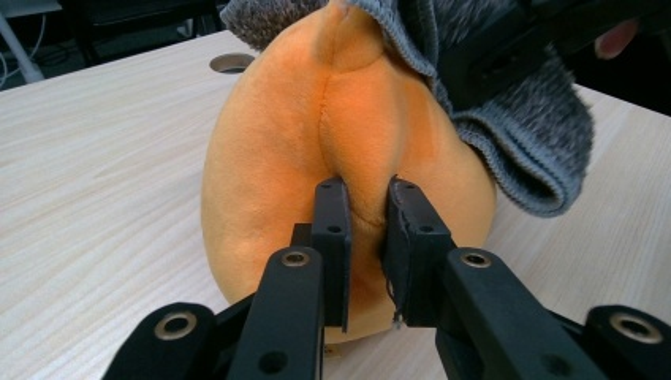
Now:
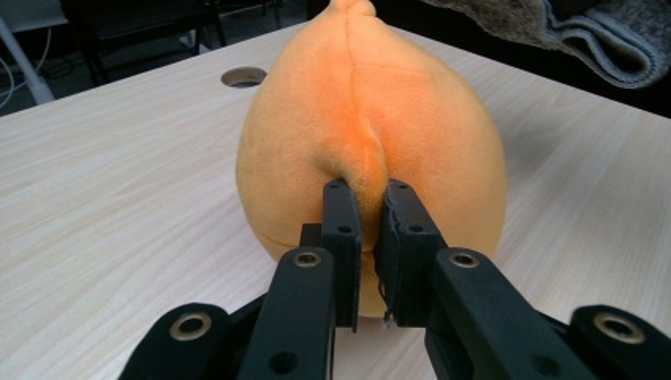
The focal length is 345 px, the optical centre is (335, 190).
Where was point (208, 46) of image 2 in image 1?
[203, 35]
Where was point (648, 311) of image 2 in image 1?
[629, 302]
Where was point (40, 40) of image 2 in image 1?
[34, 26]
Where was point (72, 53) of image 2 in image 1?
[67, 40]
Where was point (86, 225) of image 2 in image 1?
[61, 207]
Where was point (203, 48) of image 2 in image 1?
[198, 36]
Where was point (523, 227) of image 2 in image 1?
[508, 217]
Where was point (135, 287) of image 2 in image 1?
[108, 269]
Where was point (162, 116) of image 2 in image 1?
[147, 100]
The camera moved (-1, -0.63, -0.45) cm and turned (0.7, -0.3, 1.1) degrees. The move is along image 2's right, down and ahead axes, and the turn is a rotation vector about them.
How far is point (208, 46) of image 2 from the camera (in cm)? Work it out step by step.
Match in image 1: (203, 35)
Lens distortion: small
With the camera's turn undone = (203, 35) rotated by (-0.7, 0.3, -1.1) degrees = (203, 43)
Shift in x = 203 - 208 = -5 px, too small to triangulate
Estimated depth ~ 153.2 cm
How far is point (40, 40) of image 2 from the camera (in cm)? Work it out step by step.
Match in image 1: (34, 26)
Lens distortion: small
With the camera's turn undone = (34, 26) rotated by (-0.7, 0.3, -1.1) degrees = (36, 38)
Shift in x = 36 - 40 = -4 px, too small to triangulate
Estimated depth ~ 156.2 cm
